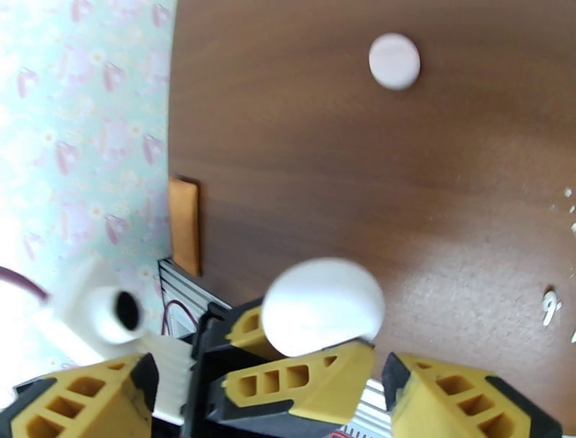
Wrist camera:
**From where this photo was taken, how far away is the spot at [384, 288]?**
about 29.0cm

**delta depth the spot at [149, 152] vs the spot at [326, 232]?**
about 27.6cm

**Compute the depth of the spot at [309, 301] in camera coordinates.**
about 10.9cm

